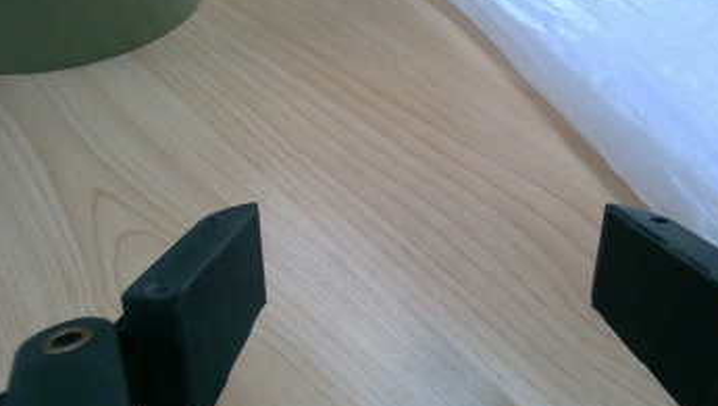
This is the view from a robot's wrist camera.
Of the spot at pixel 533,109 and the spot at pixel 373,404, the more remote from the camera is the spot at pixel 533,109.
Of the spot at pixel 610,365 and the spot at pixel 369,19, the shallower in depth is the spot at pixel 610,365.
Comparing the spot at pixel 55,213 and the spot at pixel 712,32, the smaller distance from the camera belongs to the spot at pixel 55,213.
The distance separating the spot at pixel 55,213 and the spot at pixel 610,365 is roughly 8.1 inches.
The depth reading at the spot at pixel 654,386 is 5.0 inches.
